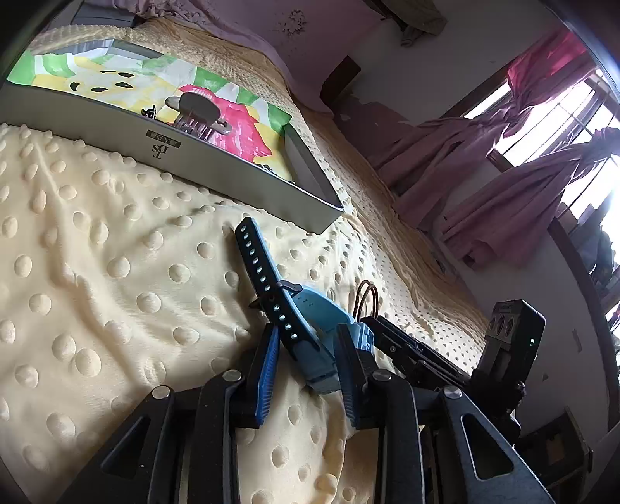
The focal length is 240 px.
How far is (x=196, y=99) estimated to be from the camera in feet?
0.38

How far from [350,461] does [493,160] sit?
1.15 m

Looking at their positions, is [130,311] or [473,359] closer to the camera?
[130,311]

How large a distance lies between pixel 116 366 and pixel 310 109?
4.911ft

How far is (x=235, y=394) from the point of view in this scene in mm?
70

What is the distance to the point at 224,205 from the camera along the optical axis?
148 millimetres

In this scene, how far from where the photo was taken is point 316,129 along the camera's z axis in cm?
98.2

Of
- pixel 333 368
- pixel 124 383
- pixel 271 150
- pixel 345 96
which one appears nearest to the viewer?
pixel 124 383

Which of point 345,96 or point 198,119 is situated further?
point 345,96

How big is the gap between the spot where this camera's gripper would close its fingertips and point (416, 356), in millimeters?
80

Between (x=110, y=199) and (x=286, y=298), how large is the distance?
0.344ft

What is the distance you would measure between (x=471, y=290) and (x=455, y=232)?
0.23 metres

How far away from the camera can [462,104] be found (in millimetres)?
809

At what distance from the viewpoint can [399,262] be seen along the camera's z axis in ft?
1.91

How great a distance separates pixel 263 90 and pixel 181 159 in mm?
628

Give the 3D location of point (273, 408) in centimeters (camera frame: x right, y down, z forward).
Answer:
(-1.4, 6.0, 9.0)

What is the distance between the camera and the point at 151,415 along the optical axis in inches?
2.05

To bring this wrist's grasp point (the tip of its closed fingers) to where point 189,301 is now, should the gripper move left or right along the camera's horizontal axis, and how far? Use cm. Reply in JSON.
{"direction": "left", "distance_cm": 5.2}

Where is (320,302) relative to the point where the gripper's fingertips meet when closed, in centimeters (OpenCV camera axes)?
(0.8, -1.6, 0.6)

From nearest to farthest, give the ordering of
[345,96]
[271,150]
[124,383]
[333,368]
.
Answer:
[124,383], [333,368], [271,150], [345,96]

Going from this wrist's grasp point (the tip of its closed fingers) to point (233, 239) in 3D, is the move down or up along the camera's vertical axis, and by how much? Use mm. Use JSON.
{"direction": "up", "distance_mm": 53}

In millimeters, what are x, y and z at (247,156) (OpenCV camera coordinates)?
(-61, -119, 222)

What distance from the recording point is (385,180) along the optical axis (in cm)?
100.1

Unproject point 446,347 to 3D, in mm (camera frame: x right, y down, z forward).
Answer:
(217, 120, 310)

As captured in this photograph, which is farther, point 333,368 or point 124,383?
point 333,368

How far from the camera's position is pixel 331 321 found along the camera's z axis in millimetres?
141

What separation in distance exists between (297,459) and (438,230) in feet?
3.14
